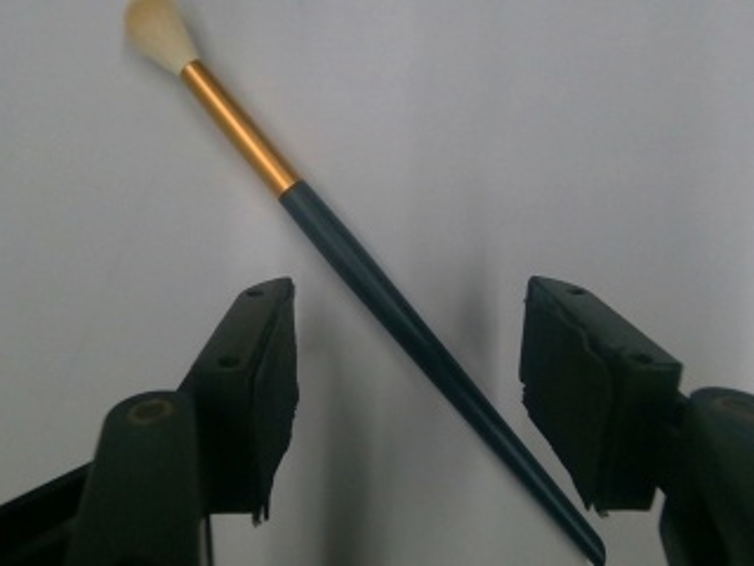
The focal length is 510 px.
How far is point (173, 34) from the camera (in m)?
0.112
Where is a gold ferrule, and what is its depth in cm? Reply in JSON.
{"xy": [262, 156], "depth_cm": 11.2}
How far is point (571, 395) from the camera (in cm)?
7.8
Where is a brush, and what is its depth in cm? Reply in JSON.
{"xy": [154, 27], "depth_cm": 11.1}
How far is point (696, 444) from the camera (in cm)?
6.1
